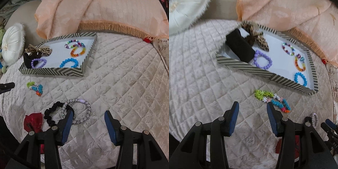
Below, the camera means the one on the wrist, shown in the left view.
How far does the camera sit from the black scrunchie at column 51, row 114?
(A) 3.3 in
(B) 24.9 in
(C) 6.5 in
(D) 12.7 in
C
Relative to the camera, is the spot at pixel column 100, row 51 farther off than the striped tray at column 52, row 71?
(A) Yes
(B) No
A
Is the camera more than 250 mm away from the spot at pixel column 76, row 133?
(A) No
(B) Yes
A
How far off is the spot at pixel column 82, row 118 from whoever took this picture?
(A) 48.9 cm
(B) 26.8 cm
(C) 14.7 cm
C
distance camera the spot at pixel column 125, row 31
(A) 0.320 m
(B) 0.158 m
A
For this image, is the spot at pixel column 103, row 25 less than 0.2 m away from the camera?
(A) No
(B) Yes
A
